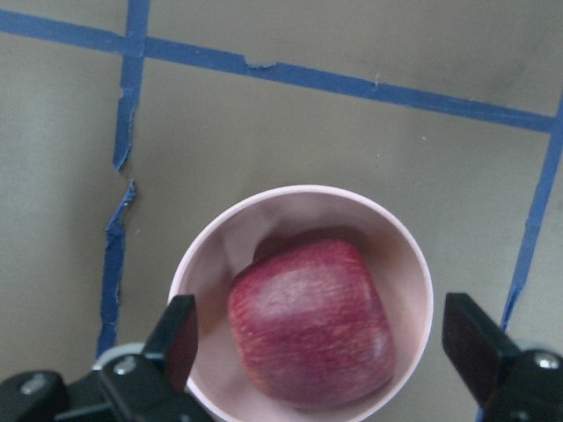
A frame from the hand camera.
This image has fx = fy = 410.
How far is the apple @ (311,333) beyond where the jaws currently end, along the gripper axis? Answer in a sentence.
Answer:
For the fingertips to be even with the apple @ (311,333), the arm must advance 1.5 cm.
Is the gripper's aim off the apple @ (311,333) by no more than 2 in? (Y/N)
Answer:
Y
